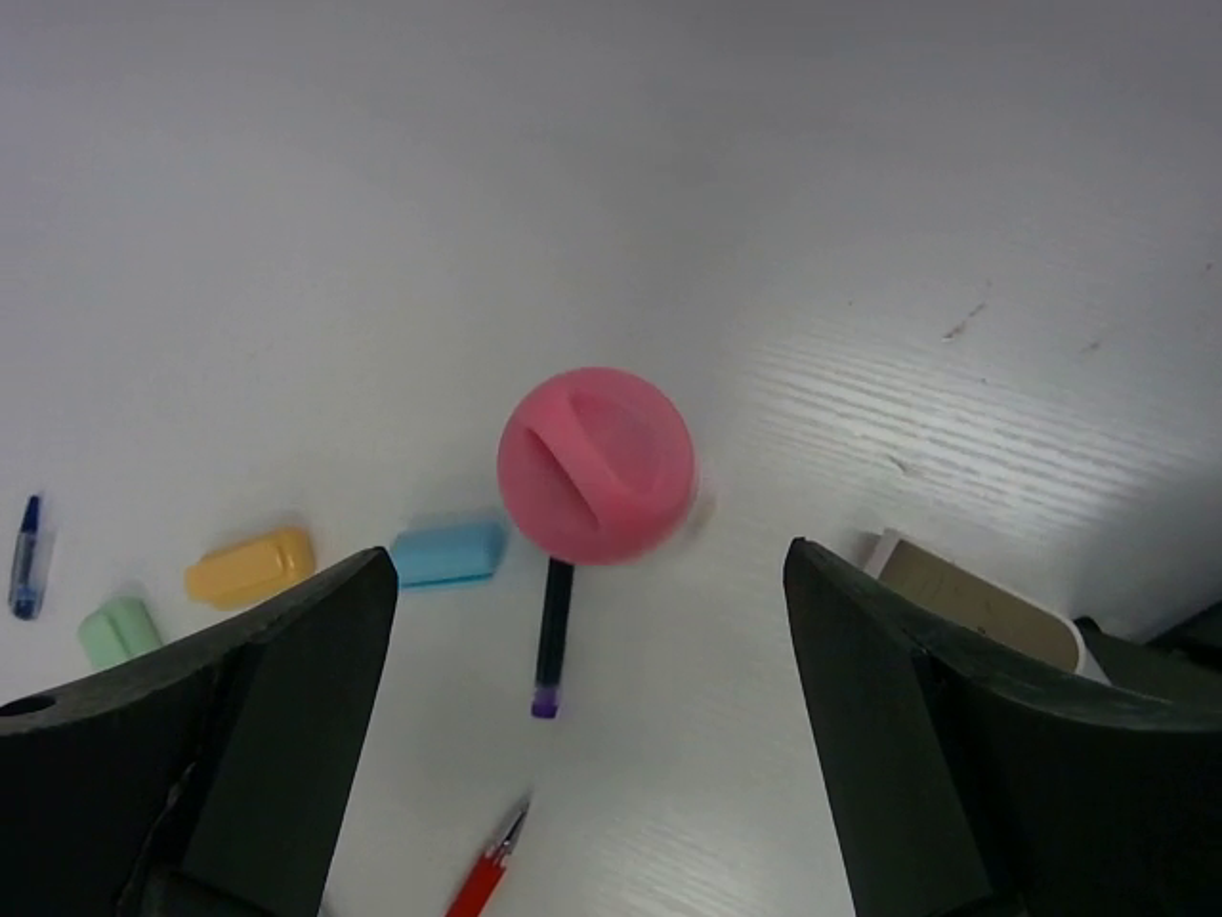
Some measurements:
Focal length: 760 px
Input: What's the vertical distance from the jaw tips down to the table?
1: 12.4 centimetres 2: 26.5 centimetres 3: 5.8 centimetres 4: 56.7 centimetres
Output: 1
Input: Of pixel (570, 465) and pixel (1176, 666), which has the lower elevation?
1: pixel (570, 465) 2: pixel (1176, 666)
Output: 2
